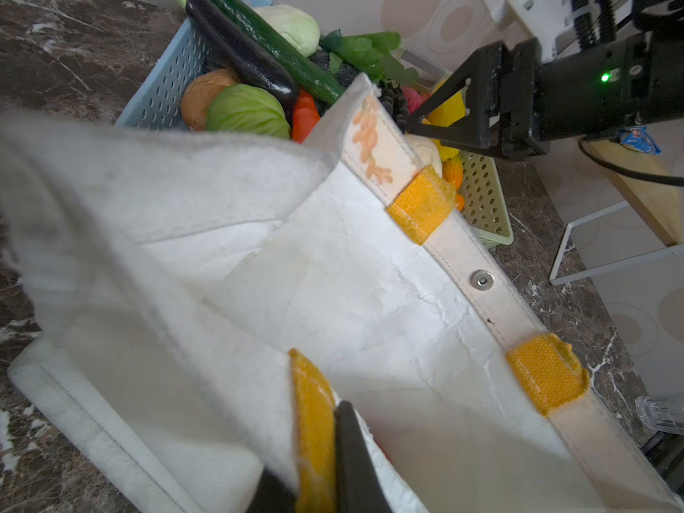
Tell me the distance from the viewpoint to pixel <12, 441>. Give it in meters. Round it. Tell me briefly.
Estimated at 0.18 meters.
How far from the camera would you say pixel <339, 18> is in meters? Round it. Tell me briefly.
Maybe 0.48 meters.
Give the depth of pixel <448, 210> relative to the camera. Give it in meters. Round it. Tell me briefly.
Looks like 0.18 meters.
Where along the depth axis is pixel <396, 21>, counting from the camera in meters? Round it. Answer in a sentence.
I'd estimate 0.52 meters.
